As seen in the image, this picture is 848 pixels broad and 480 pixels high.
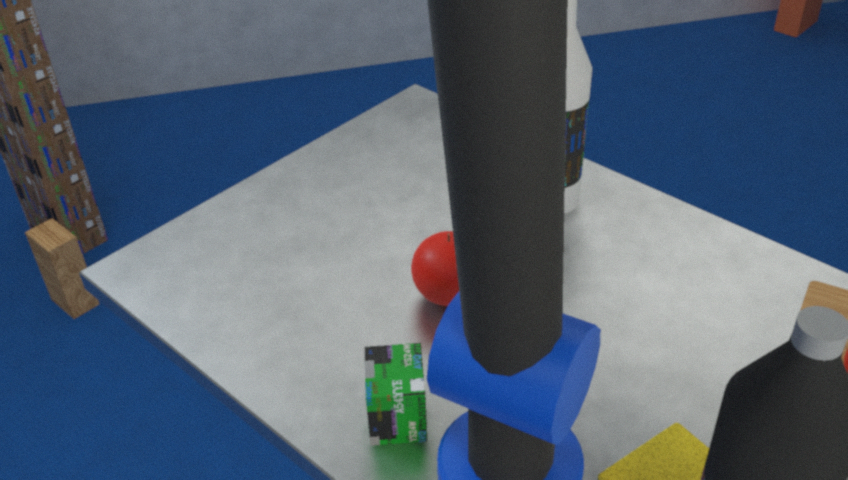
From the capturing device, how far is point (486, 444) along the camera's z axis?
0.757m

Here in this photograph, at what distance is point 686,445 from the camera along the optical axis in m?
0.822

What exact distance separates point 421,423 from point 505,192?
0.367 m

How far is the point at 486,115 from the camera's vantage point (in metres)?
0.509

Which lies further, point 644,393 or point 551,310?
point 644,393

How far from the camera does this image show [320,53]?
3252mm

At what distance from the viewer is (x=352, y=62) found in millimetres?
3302

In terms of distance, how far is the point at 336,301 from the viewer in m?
1.026

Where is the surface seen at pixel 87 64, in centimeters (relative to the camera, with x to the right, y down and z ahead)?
(-114.0, -59.5, 308.3)

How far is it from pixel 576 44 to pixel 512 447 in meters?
0.481

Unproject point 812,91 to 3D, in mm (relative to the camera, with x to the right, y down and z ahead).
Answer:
(1318, -504, 3086)

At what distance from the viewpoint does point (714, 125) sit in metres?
2.941

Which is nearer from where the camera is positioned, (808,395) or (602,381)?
(808,395)

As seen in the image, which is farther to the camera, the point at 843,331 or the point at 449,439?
the point at 449,439

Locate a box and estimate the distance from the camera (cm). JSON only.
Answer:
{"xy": [395, 394], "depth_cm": 82.6}

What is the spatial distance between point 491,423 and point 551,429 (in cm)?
6.8

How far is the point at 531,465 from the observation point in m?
0.764

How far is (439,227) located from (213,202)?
0.299 meters
